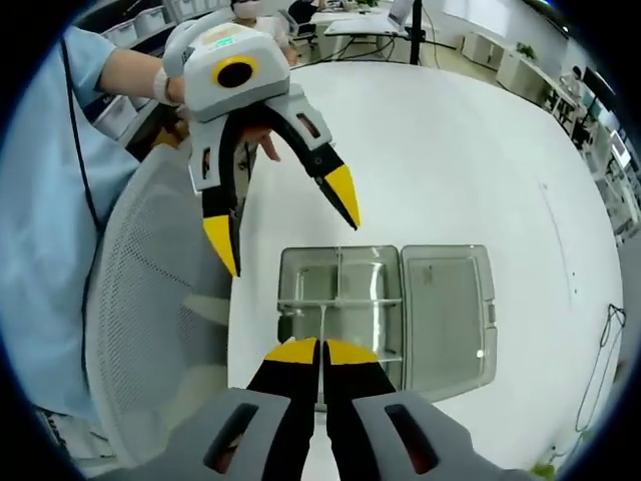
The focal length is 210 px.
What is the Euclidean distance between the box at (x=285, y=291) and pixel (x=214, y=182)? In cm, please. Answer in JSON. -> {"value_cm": 12.0}
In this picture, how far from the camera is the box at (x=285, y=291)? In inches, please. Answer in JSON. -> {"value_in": 8.0}
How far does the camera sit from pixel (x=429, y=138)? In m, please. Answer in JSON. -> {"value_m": 0.305}
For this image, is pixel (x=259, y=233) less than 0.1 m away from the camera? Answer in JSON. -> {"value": false}
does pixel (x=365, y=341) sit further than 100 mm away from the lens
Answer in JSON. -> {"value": true}
